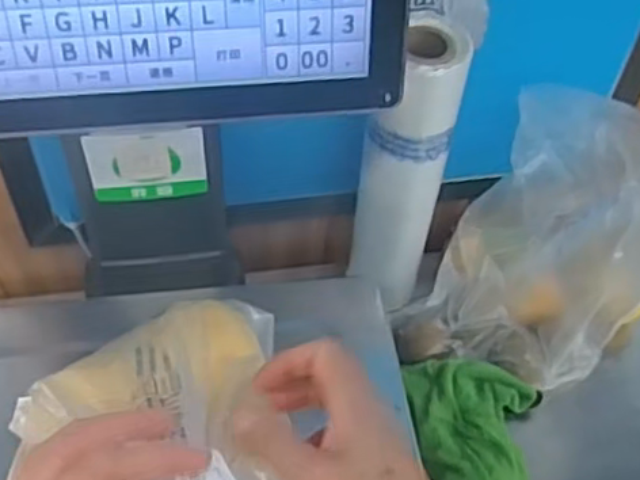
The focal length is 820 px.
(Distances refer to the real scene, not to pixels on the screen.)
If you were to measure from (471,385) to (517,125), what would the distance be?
0.767 feet

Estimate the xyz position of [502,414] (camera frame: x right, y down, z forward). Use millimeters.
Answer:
(167, 160, 747)

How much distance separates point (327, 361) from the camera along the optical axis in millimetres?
418

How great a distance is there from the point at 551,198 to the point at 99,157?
38.1 centimetres

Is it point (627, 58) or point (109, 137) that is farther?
point (627, 58)

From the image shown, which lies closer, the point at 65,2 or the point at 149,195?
the point at 65,2

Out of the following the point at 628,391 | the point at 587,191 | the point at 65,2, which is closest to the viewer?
the point at 65,2

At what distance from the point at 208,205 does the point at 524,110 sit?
0.920 feet

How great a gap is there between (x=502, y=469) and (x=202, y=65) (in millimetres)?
411

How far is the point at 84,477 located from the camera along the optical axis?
12.88 inches

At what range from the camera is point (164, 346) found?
1.569ft

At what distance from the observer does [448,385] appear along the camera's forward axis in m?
0.737

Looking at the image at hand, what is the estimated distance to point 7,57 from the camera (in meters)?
0.484

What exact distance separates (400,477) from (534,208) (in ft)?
1.371

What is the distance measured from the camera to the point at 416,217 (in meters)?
0.726

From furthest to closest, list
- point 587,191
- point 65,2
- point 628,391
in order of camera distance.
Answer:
point 628,391, point 587,191, point 65,2

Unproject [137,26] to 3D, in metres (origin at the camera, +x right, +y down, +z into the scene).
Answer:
(-0.105, -0.123, 0.485)

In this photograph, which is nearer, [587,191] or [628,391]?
[587,191]

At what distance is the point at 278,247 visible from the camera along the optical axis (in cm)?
83.6

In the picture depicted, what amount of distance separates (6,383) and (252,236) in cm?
29.0

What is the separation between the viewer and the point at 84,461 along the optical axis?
332 mm

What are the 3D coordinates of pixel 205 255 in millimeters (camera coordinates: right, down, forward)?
(-102, 15, 739)

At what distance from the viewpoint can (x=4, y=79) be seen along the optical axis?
0.491 meters
